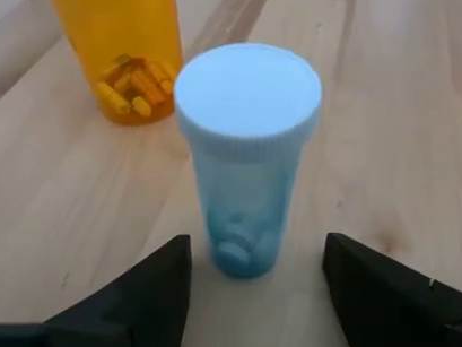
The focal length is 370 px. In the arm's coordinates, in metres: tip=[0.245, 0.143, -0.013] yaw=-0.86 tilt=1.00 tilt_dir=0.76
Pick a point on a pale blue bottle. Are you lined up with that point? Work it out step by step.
Pale blue bottle: at (245, 156)
Where the gripper would land if lowered straight down: (257, 248)
Error right in the image ≈ -0.003 m
Error up in the image ≈ -0.010 m (measured in the arm's xy plane; from this camera angle, the point appears above the landing spot)
Image right, in the arm's axes = (cos(yaw), sin(yaw)) = (cos(-0.86), sin(-0.86)) = (0.652, -0.758)
Image up, in the arm's axes = (-sin(yaw), cos(yaw)) = (0.758, 0.652)
Move = error right × image right + error up × image up = -0.003 × (0.652, -0.758) + (-0.010) × (0.758, 0.652) = (-0.010, -0.004) m
New position = tip + move = (0.245, 0.143) + (-0.010, -0.004) = (0.235, 0.139) m
Length of the move = √((-0.010)² + (-0.004)²) = 0.011 m
Lined up (within 0.02 m)? 0.011 < 0.02, so yes
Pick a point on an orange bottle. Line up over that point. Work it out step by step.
Orange bottle: at (114, 43)
Where the gripper would land if lowered straight down: (257, 248)
Error right in the image ≈ -0.044 m
Error up in the image ≈ 0.058 m
Image right, in the arm's axes = (cos(yaw), sin(yaw)) = (cos(-0.86), sin(-0.86)) = (0.652, -0.758)
Image up, in the arm's axes = (-sin(yaw), cos(yaw)) = (0.758, 0.652)
Move = error right × image right + error up × image up = -0.044 × (0.652, -0.758) + 0.058 × (0.758, 0.652) = (0.015, 0.071) m
New position = tip + move = (0.245, 0.143) + (0.015, 0.071) = (0.260, 0.214) m
Length of the move = √(0.015² + 0.071²) = 0.073 m
Lined up before moving (within 0.02 m)? 0.073 ≥ 0.02, so no
